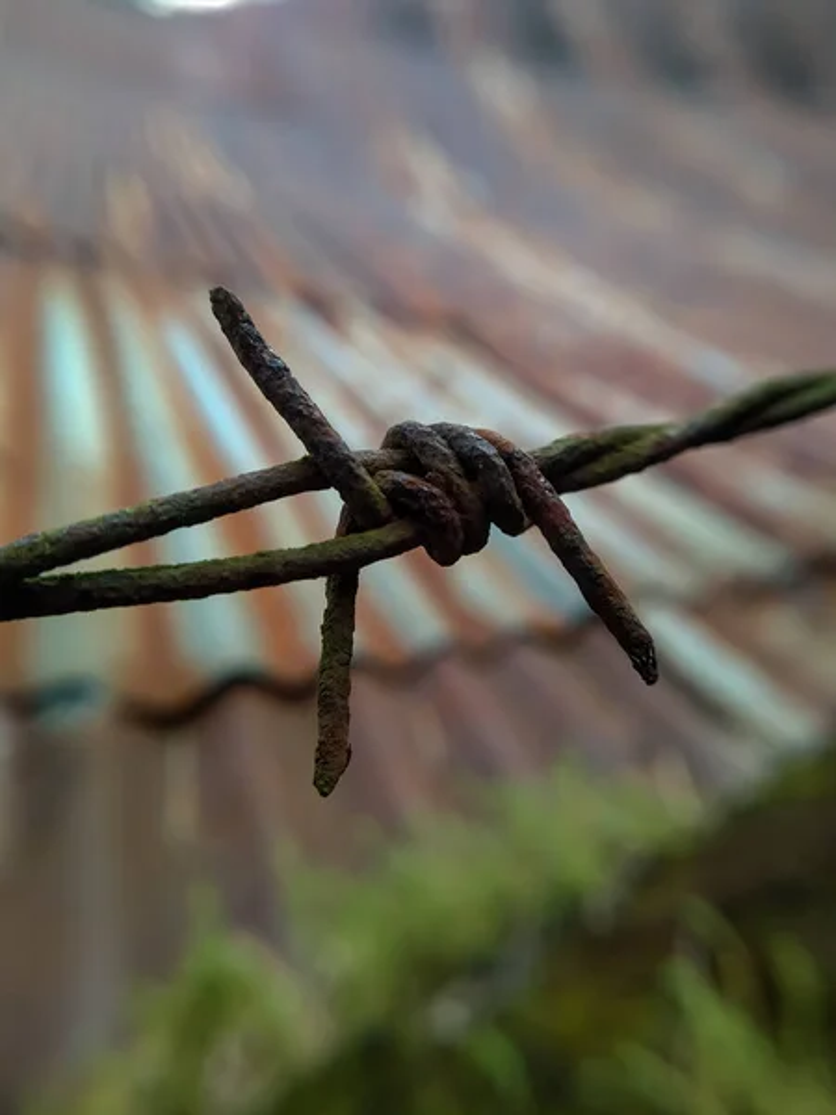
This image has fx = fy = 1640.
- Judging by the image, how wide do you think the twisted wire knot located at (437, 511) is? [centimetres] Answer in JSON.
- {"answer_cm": 2.4}
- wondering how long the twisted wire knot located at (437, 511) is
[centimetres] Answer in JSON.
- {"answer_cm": 3.6}
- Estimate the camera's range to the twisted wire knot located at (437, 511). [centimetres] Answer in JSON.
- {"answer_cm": 10.1}
